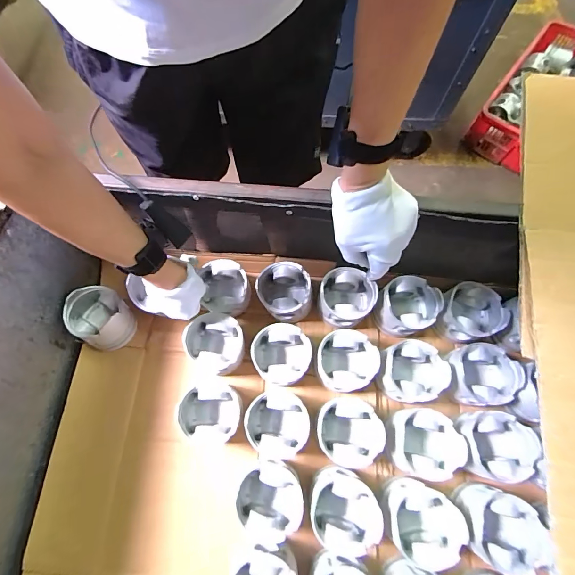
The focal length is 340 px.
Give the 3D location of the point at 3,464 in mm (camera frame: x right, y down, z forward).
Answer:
(-395, 245, 471)

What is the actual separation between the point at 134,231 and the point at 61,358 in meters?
0.338

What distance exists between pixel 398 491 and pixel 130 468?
0.415 m

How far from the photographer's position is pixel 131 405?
1.947 feet

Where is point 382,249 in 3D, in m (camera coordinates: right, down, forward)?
(0.111, -0.045, 0.407)

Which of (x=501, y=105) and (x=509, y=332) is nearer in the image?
(x=509, y=332)

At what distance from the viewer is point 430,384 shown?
0.574 metres

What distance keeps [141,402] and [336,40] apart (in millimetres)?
636

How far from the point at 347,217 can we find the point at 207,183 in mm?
188

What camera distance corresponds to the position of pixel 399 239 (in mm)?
411

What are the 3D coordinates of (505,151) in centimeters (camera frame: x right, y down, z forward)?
(73.4, -46.1, 117.8)

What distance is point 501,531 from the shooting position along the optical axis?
54.2cm

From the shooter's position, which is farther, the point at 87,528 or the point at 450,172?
the point at 450,172

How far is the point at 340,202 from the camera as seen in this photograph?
1.349 ft

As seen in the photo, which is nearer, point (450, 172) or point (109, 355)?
point (109, 355)

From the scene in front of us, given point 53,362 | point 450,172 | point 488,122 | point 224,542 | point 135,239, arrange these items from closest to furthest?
point 135,239 → point 224,542 → point 53,362 → point 488,122 → point 450,172

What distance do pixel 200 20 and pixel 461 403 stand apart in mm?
649

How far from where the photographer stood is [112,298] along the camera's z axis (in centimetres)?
58.0

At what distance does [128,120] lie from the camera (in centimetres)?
45.3

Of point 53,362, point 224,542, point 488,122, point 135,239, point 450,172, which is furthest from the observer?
point 450,172

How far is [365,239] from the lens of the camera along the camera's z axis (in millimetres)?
407

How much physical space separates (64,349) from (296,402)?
16.06 inches

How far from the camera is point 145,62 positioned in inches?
13.15
